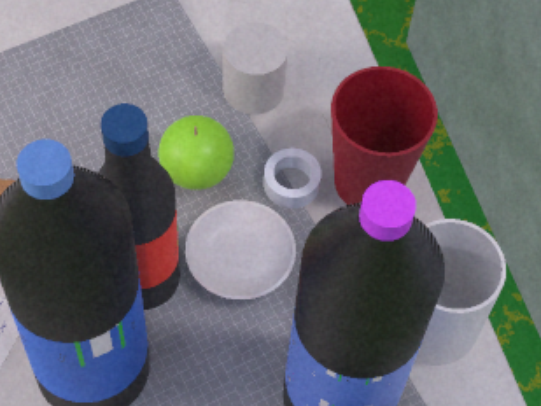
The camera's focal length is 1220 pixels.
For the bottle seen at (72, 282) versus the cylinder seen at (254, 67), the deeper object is the cylinder.
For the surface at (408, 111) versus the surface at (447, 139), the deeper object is the surface at (447, 139).
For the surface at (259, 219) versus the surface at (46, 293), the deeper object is the surface at (259, 219).
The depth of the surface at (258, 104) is 1.052 m.
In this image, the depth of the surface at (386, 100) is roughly 0.990 m.
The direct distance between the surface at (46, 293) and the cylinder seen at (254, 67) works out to 0.356 m.
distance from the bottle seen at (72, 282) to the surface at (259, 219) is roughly 0.305 m
